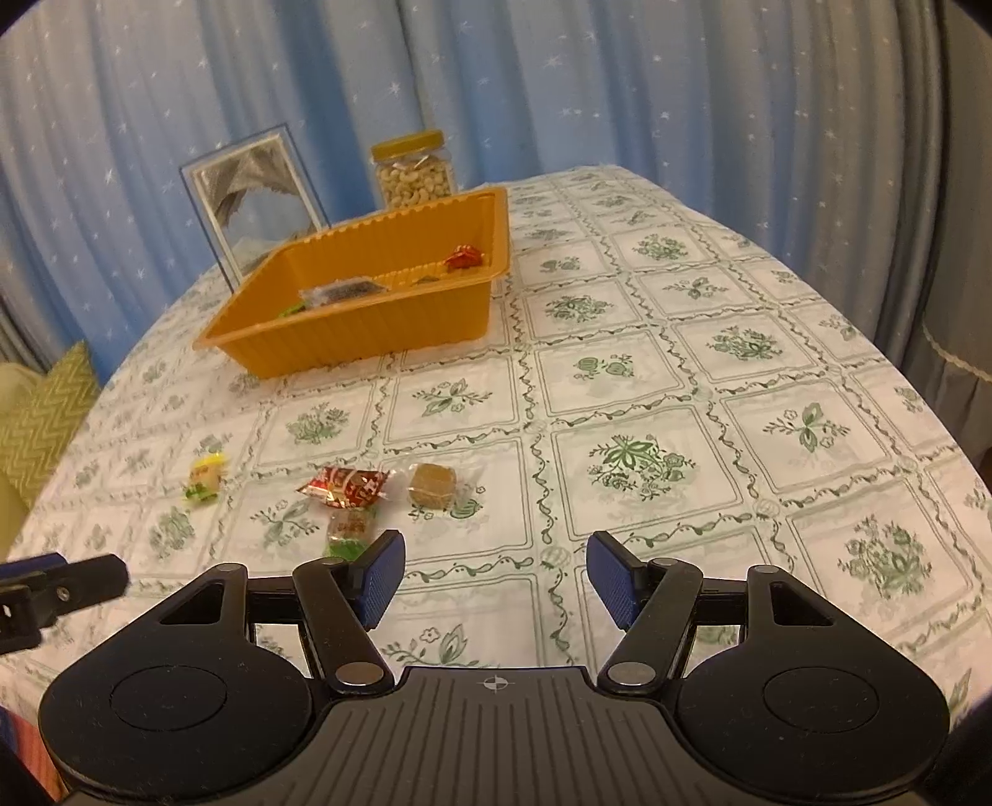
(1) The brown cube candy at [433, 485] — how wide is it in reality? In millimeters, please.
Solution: 23 mm
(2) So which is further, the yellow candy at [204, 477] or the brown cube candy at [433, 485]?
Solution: The yellow candy
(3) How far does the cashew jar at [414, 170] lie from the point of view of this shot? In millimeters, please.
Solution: 498 mm
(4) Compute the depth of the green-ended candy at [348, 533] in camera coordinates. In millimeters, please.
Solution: 213 mm
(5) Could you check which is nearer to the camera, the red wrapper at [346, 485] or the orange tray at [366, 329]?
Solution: The red wrapper
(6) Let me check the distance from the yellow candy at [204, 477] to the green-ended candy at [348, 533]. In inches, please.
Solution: 5.8 in
